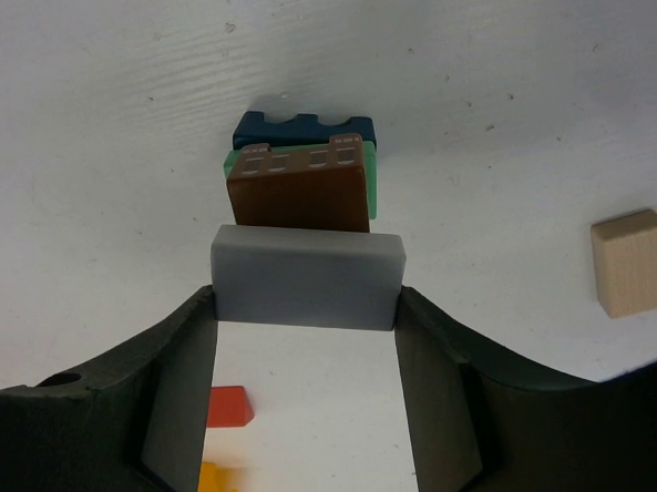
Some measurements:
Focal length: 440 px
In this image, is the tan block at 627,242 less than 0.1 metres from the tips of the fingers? Nope
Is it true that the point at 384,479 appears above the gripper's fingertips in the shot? Nope.
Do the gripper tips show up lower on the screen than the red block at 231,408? Nope.
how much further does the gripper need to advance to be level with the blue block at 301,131 The blue block at 301,131 lies ahead of the gripper tips, along the gripper axis, by 0.069 metres.
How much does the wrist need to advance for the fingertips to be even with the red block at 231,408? Counting only the direction the gripper points, the red block at 231,408 is ahead of the jaw tips by 0.022 metres.
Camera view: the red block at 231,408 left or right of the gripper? To line up with the red block at 231,408, the gripper must shift left.
